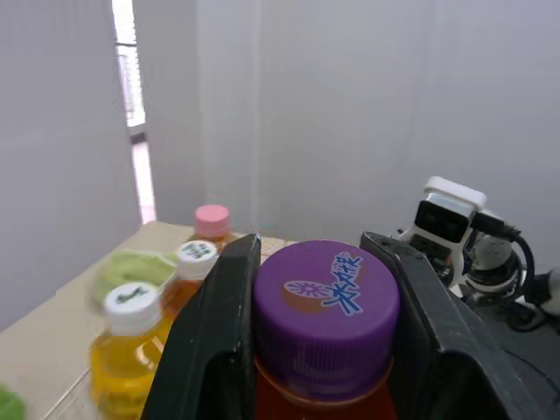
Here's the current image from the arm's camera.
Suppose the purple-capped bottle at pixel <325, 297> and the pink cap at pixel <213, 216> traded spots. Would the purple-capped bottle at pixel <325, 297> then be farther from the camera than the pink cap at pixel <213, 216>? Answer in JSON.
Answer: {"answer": "yes"}
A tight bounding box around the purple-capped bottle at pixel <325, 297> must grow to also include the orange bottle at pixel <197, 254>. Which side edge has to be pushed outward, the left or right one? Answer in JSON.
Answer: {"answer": "left"}
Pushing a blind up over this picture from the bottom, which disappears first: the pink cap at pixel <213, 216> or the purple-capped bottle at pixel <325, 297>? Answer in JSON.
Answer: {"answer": "the purple-capped bottle"}
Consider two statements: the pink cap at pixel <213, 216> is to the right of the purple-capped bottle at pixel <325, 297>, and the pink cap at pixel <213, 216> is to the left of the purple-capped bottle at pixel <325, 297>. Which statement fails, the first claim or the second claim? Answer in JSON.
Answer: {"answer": "the first claim"}
